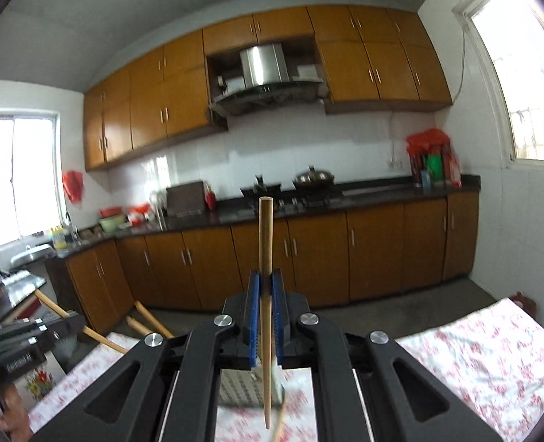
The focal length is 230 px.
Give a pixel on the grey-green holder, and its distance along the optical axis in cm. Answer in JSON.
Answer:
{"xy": [244, 387], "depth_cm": 28.5}

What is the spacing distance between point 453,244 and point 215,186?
82.12 inches

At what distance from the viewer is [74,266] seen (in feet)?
3.808

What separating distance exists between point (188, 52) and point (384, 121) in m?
1.812

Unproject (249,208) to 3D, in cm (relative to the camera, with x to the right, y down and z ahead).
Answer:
(-17.3, -10.0, 173.6)

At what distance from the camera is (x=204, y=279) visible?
158.4cm

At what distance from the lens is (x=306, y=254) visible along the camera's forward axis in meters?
1.444

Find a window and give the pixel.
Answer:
[529,74]

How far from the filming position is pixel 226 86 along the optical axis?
1784 millimetres

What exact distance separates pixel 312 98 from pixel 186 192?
1.400m

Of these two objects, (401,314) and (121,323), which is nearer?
(401,314)

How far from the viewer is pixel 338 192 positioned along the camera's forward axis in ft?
6.012

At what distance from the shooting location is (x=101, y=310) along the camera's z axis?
133.4cm

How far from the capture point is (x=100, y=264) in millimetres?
1433

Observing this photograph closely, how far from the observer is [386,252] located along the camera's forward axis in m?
1.373

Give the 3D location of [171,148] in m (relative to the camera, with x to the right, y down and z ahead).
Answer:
(-0.992, -0.717, 2.004)

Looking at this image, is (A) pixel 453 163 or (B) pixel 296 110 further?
(B) pixel 296 110

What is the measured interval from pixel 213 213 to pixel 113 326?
135.5cm

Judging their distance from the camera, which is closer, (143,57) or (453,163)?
(453,163)
